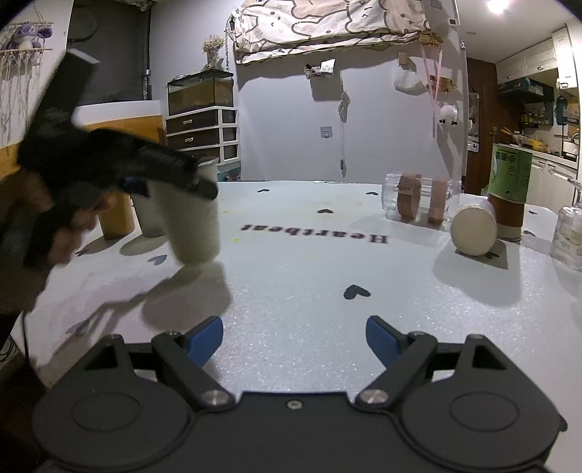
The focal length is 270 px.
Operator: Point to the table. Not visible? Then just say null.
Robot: (309,277)
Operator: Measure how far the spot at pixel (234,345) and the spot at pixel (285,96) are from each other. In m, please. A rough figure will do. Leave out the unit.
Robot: 1.28
